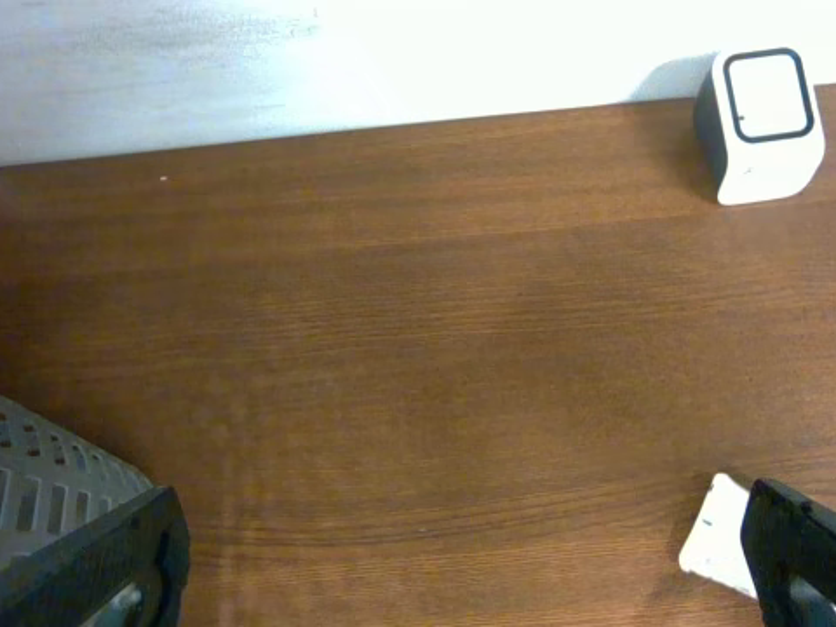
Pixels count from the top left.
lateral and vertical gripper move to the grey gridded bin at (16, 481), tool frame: left 22.6 cm and down 12.6 cm
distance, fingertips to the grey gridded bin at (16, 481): 29.6 cm
